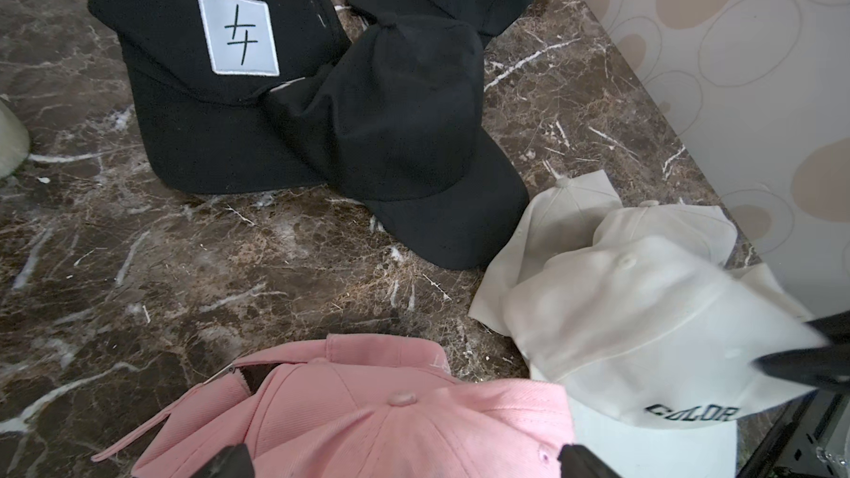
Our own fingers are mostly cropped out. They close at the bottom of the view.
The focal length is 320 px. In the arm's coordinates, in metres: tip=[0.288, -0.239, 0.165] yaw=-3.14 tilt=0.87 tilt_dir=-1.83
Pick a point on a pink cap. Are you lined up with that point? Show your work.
Pink cap: at (405, 463)
Spot straight below the gripper: (374, 444)
Offset right in the image ≈ 0.010 m
Offset up in the image ≈ -0.006 m
Image right, in the arm's axes = (cos(yaw), sin(yaw)) = (cos(-3.14), sin(-3.14)) = (-1.000, -0.002)
Image up, in the arm's axes = (-sin(yaw), cos(yaw)) = (0.002, -1.000)
Move = offset right × image right + offset up × image up = 0.010 × (-1.000, -0.002) + (-0.006) × (0.002, -1.000) = (-0.010, 0.006) m
Target = tip + move = (0.288, -0.239) + (-0.010, 0.006) = (0.278, -0.233) m
Length of the move = √((-0.010)² + 0.006²) = 0.012 m
Lined up (within 0.02 m)? 0.012 < 0.02, so yes
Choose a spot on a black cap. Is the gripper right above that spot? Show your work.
Black cap: at (380, 119)
Spot straight below the gripper: (374, 444)
Offset right in the image ≈ 0.002 m
Offset up in the image ≈ 0.184 m
Image right, in the arm's axes = (cos(yaw), sin(yaw)) = (cos(-3.14), sin(-3.14)) = (-1.000, -0.002)
Image up, in the arm's axes = (-sin(yaw), cos(yaw)) = (0.002, -1.000)
Move = offset right × image right + offset up × image up = 0.002 × (-1.000, -0.002) + 0.184 × (0.002, -1.000) = (-0.002, -0.184) m
Target = tip + move = (0.288, -0.239) + (-0.002, -0.184) = (0.286, -0.423) m
Length of the move = √((-0.002)² + (-0.184)²) = 0.184 m
Lined up (within 0.02 m)? 0.184 ≥ 0.02, so no
